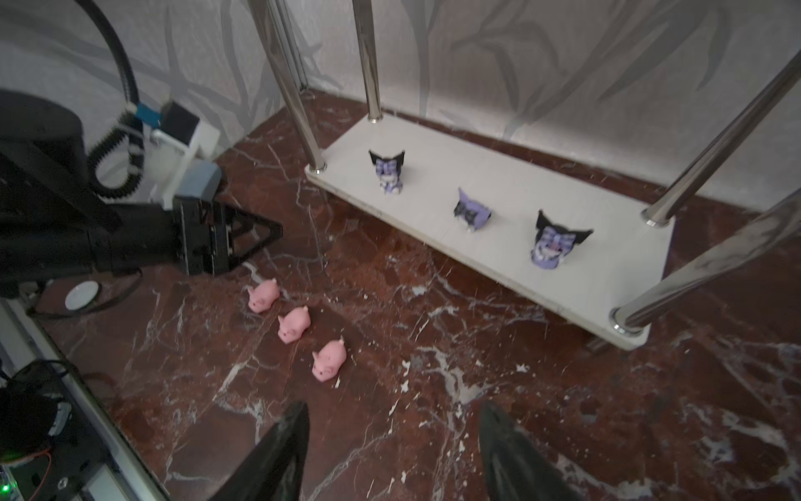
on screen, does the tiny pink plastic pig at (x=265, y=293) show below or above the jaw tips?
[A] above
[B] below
A
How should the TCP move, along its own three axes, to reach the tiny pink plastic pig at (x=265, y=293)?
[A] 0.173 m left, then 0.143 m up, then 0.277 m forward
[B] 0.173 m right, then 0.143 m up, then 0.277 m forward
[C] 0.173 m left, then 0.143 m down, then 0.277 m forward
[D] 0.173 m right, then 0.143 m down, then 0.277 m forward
C
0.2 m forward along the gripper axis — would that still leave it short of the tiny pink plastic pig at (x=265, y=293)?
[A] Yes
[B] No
A
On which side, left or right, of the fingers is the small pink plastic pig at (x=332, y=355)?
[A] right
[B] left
B
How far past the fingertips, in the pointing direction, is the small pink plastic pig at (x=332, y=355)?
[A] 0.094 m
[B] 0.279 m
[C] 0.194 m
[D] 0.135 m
C
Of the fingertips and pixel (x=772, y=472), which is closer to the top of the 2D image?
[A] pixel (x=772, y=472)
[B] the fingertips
B
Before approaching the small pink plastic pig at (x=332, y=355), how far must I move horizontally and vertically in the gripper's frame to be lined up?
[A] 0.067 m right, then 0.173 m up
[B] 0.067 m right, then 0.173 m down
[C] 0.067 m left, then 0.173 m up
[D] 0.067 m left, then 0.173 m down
D
